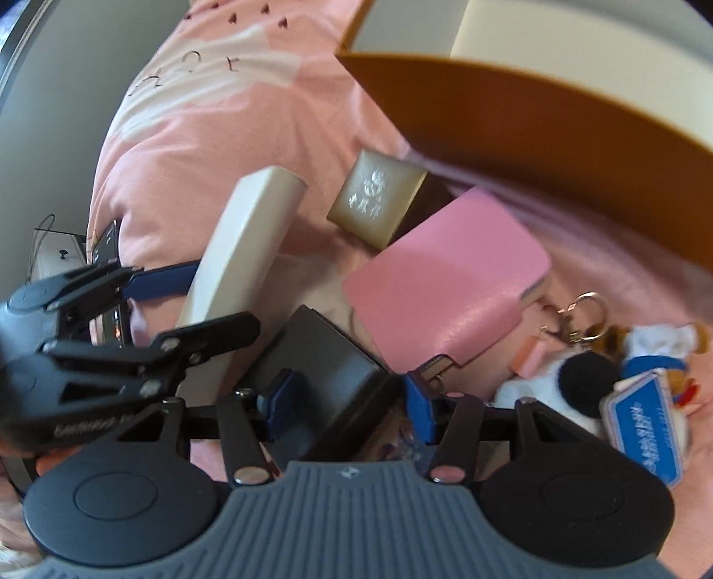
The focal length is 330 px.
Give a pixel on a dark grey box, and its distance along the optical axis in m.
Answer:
(329, 379), 0.155 m

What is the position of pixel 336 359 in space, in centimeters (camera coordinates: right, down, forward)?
(-0.7, 2.8, 15.8)

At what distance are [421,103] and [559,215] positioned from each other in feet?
0.363

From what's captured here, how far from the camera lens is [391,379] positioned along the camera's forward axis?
0.495 ft

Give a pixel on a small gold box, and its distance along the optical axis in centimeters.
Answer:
[377, 203], 20.6 centimeters

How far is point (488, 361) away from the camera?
16.1 centimetres

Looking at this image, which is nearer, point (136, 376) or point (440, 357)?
point (136, 376)

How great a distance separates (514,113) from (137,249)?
0.234 m

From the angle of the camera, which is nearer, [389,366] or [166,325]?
[389,366]

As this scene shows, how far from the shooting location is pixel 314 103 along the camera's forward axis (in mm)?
248

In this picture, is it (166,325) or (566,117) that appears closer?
(566,117)

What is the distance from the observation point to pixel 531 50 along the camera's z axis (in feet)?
0.514

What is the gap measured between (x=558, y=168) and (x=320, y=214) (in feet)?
0.550

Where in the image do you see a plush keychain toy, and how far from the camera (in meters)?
(579, 379), 0.121 meters

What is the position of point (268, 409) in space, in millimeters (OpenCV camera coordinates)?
(-25, 33, 96)

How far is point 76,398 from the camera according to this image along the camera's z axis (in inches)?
3.75

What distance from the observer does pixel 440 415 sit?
91 mm

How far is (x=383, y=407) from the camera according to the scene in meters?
0.153

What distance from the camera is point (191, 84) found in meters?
0.236

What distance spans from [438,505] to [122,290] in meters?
0.198

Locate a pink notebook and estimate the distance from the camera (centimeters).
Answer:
(445, 285), 16.9 centimeters
